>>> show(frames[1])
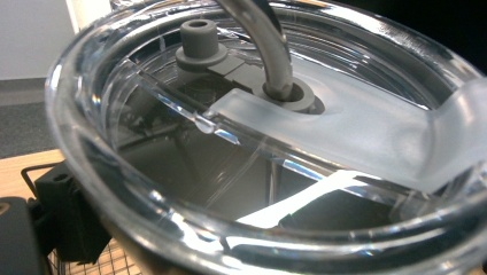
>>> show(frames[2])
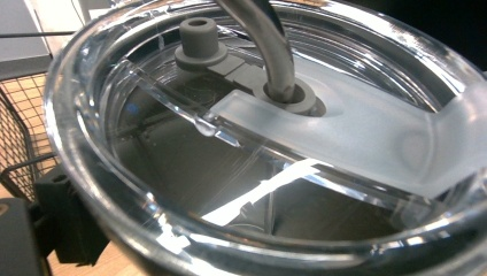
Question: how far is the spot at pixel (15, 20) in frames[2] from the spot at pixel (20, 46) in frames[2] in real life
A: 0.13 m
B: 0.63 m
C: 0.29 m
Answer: A

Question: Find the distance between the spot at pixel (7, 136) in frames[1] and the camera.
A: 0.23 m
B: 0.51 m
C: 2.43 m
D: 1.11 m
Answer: D

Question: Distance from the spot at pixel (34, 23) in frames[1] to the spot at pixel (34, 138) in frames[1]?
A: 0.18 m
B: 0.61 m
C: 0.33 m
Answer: B

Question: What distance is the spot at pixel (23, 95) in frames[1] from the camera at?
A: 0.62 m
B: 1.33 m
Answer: B

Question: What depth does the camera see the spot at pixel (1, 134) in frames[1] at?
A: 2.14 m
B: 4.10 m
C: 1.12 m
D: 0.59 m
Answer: C

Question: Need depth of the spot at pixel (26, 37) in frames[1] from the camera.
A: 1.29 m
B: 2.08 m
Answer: A

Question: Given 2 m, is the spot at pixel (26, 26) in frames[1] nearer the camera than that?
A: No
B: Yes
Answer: B

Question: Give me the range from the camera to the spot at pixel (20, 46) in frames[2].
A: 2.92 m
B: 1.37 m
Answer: B

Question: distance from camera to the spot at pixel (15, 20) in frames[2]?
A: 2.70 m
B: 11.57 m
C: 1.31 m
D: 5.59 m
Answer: C

